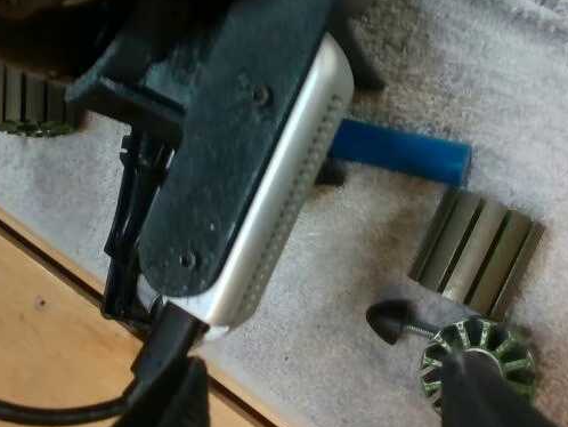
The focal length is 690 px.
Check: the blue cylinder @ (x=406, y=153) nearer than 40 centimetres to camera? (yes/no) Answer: Yes.
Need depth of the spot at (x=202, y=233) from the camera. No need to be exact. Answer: 17 centimetres.
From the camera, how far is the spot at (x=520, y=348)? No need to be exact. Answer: 25 centimetres.
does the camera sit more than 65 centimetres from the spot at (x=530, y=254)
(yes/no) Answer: No.
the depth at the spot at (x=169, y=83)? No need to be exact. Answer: 20 centimetres.
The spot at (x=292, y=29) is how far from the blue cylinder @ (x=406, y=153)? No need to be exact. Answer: 14 centimetres.
